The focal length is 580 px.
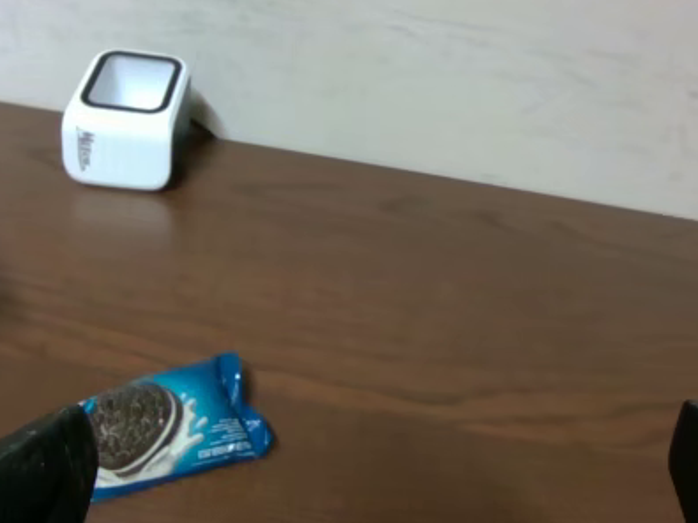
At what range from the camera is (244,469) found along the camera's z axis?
0.280m

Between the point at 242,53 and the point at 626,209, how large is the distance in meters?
0.431

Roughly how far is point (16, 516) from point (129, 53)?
524 mm

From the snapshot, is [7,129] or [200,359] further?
[7,129]

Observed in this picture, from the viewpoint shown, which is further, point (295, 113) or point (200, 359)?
point (295, 113)

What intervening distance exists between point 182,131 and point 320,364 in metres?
0.284

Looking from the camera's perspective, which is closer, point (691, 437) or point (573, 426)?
point (691, 437)

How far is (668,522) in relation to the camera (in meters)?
0.281

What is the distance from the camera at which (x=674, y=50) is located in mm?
520

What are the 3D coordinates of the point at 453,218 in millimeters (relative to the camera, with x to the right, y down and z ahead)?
(97, -40, 529)

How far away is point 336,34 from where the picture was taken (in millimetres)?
547

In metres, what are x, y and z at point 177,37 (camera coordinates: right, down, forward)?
(-0.168, -0.220, 0.566)

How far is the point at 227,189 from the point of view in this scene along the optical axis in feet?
1.705

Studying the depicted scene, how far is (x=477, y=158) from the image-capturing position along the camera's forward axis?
596 millimetres

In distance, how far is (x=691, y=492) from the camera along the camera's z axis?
0.089 meters

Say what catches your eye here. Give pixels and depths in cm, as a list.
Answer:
- scanner (128, 119): 46.7 cm

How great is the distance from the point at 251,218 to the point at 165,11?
9.33 inches

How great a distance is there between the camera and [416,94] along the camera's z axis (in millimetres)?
569
